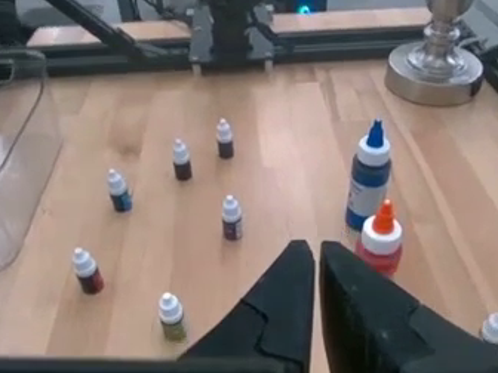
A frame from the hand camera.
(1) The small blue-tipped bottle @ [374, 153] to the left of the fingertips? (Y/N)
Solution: N
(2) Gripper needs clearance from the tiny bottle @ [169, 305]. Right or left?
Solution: right
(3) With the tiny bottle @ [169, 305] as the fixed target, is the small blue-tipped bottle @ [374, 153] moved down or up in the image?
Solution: down
